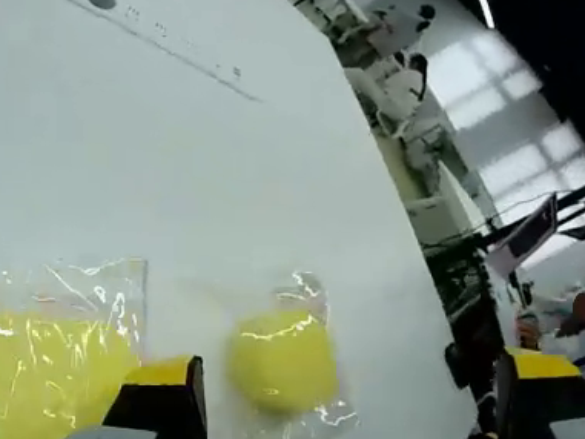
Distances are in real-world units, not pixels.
Q: what is distance between the point at x=492, y=158 and the point at x=175, y=297
A: About 505 centimeters apart.
Q: depth check: the point at x=399, y=207 vs the point at x=300, y=178, which is farther
A: The point at x=399, y=207 is further.
Q: What's the distance to the point at x=516, y=114 from the camera position?
A: It's about 395 centimeters away.
